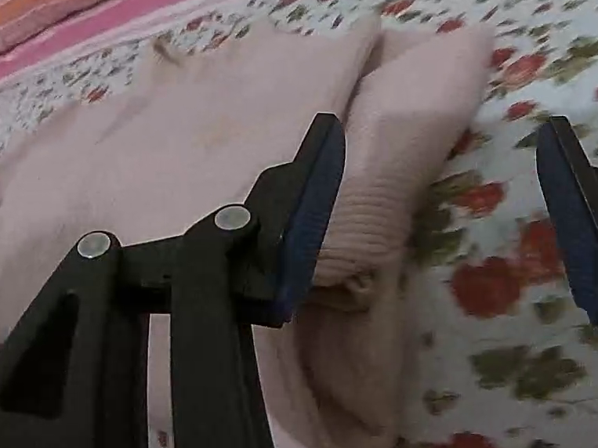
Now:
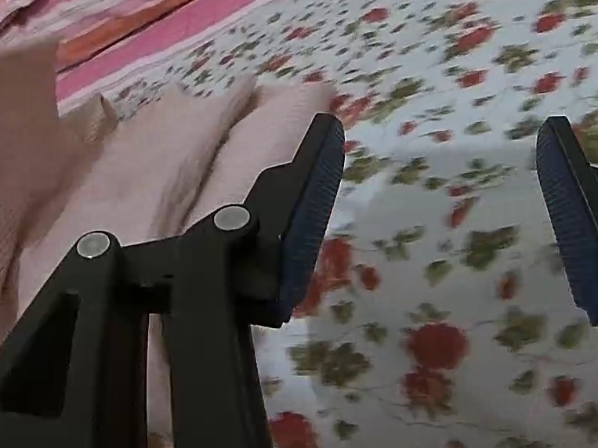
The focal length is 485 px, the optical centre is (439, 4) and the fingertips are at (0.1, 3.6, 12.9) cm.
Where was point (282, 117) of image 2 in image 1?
[443, 68]
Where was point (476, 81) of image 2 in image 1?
out of view
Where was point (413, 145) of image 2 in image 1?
out of view
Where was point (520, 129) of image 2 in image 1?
out of view
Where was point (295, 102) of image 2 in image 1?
[457, 51]
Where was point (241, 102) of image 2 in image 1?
[369, 46]
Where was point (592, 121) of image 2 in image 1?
out of view
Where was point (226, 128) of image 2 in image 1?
[358, 77]
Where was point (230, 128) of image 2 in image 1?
[363, 76]
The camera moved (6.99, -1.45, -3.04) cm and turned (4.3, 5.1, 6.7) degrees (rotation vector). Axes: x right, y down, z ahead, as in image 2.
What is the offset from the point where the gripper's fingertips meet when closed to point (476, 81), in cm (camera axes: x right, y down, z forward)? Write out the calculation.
Match in image 1: out of view, so can't triangulate
Depth by eye ≈ 24.0 cm
Right of the camera = (x - centre x) × depth / focal length = (476 - 439) × 24.0 / 485 = 1.8 cm
Down from the camera = (y - centre y) × depth / focal length = (81 - 4) × 24.0 / 485 = 3.8 cm
From the fingertips = (right, down, depth) - fingertips = (1.8, 3.8, 24.0) - (0.1, 3.6, 12.9) = (1.7, 0.2, 11.1) cm
Between the fingers? no
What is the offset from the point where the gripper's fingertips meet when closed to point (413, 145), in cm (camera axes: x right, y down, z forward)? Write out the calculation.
Match in image 1: out of view, so can't triangulate
Depth by eye ≈ 21.2 cm
Right of the camera ≈ -1.2 cm
Down from the camera ≈ 6.3 cm
From the fingertips = (right, down, depth) - fingertips = (-1.2, 6.3, 21.2) - (0.1, 3.6, 12.9) = (-1.3, 2.7, 8.3) cm
Between the fingers? no
